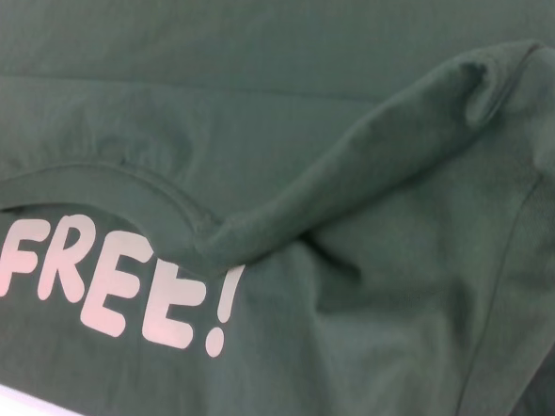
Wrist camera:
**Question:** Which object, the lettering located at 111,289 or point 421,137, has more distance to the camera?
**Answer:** The lettering located at 111,289.

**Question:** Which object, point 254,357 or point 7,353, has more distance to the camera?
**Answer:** Point 7,353.

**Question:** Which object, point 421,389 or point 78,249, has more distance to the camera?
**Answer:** Point 78,249.

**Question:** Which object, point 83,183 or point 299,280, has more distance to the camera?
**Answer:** Point 83,183.

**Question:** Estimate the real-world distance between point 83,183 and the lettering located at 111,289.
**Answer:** I get 2.8 inches.

